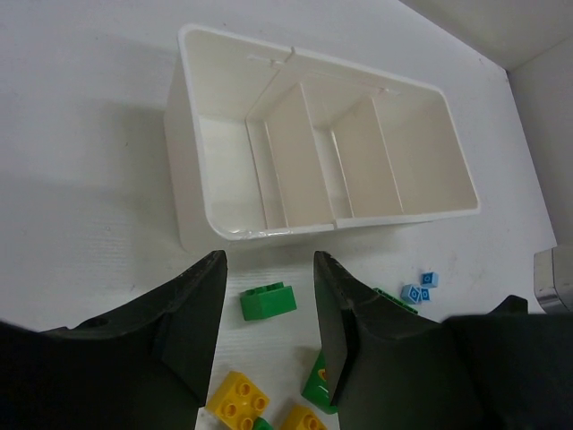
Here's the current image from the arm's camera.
Moving at the same steady speed straight from the camera, which could the gripper reach last, the pale blue lego seen at (431, 279) or the green brick seen at (269, 300)? -> The pale blue lego
Suppose scene points in front of the lens get negative z values. Which object's z is the minimum of the two, the green brick seen at (269, 300) or the pale blue lego seen at (431, 279)? -> The pale blue lego
Suppose the pale blue lego seen at (431, 279) and the green brick seen at (269, 300) swapped positions. From the camera's view, which side of the green brick seen at (269, 300) would the pale blue lego seen at (431, 279) sit on, left or right? -> Left
Is it true that the pale blue lego seen at (431, 279) is anywhere but the left half of the image? -> Yes
Sweeping upward from the bottom border of the picture, would the yellow brick seen at (237, 402) be reached after the green brick seen at (269, 300)? -> No
